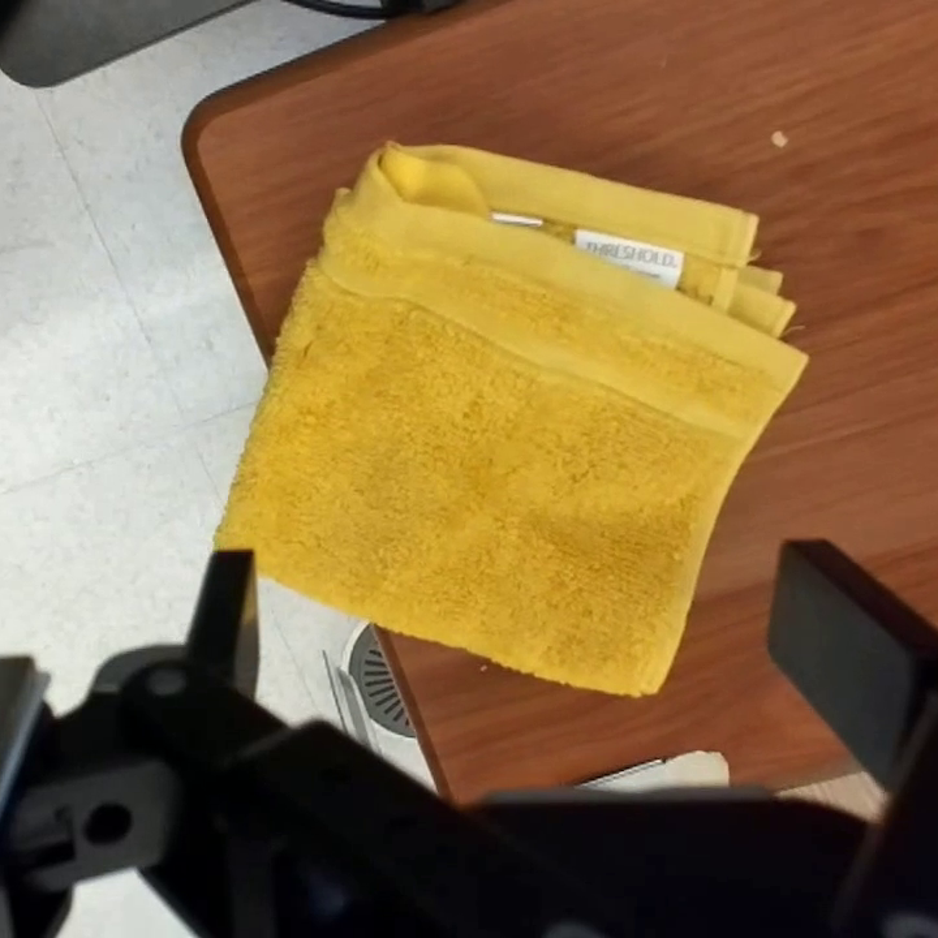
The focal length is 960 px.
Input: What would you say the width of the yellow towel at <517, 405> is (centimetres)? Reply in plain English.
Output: About 17.2 cm, judging by the image.
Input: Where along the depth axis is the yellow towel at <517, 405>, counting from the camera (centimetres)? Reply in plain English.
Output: Looks like 34.7 cm.
